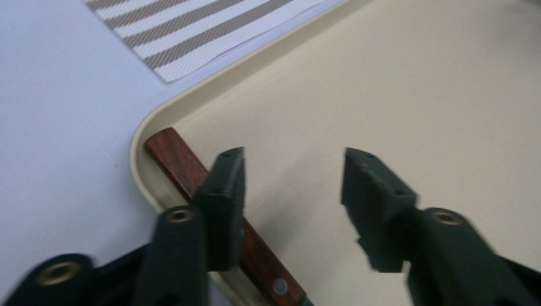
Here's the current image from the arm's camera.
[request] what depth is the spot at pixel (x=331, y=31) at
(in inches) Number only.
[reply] 8.0
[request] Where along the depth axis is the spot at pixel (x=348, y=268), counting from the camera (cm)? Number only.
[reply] 12.7
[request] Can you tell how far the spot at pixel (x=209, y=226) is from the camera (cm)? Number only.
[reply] 7.4
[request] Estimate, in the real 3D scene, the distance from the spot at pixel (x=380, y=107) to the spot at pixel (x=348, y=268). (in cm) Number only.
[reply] 10.2
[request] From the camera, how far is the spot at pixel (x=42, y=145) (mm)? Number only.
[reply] 137
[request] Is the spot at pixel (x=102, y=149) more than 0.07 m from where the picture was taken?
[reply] yes
